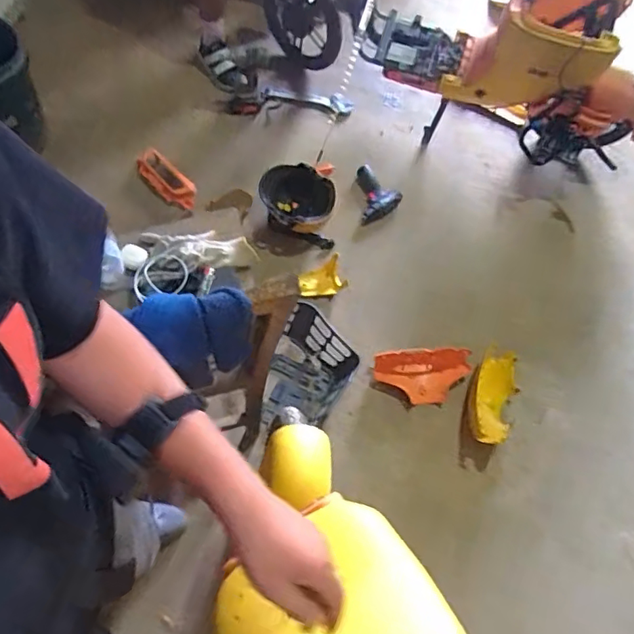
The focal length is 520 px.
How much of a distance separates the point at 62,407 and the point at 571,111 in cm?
180.3

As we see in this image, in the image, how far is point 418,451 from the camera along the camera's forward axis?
154.6 centimetres

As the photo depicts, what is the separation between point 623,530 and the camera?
155.0 cm

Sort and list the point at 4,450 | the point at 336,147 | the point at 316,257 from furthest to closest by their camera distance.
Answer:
the point at 336,147, the point at 316,257, the point at 4,450

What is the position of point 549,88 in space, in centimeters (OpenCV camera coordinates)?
(75.4, -73.9, 168.4)

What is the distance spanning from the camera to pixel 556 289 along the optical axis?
1.716 metres

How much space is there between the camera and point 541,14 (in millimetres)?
1748

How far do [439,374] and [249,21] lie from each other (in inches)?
65.24

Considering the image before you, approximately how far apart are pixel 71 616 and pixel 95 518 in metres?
0.090

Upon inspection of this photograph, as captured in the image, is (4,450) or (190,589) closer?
(4,450)

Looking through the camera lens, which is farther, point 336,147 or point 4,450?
point 336,147

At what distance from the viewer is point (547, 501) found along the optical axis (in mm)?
1520

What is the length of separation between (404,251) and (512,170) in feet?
1.960

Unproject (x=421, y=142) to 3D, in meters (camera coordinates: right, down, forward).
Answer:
(0.409, -0.681, 2.031)

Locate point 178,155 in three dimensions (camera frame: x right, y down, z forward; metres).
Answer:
(-0.550, -0.641, 2.069)

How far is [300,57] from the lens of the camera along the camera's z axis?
6.607 ft

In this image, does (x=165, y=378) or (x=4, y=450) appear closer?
(x=4, y=450)

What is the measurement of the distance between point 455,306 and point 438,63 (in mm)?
882

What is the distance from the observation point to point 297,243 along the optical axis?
176.5 cm

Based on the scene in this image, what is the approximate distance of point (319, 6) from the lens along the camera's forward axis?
6.115 ft

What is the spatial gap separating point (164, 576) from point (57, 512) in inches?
40.98

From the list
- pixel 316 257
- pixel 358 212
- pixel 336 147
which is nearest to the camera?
pixel 316 257

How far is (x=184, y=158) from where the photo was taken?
207.2 centimetres
